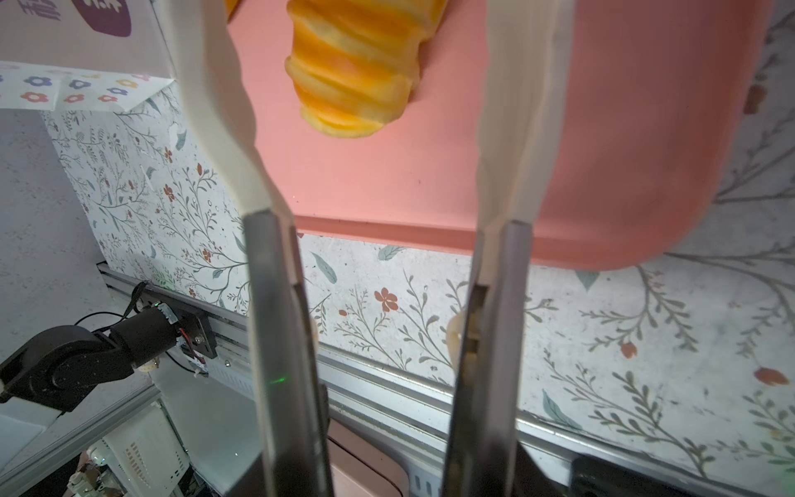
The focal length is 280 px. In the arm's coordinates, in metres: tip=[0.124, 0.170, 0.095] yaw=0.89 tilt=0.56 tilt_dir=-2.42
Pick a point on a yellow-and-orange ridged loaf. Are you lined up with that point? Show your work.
Yellow-and-orange ridged loaf: at (356, 77)
Going straight down, the gripper lands at: (468, 284)
Error right in the image: about -0.045 m
Error up in the image: about 0.099 m
Image right, in the arm's axes = (cos(yaw), sin(yaw)) = (cos(0.89), sin(0.89)) = (0.629, 0.777)
Image up, in the arm's axes = (-sin(yaw), cos(yaw)) = (-0.777, 0.629)
Move = error right * image right + error up * image up = -0.045 * (0.629, 0.777) + 0.099 * (-0.777, 0.629) = (-0.105, 0.027) m
Target = tip + move = (0.124, 0.170) + (-0.105, 0.027) = (0.019, 0.197) m
Distance to move = sqrt((-0.105)^2 + 0.027^2) = 0.108 m
Lined up (within 0.02 m)? 0.108 >= 0.02, so no
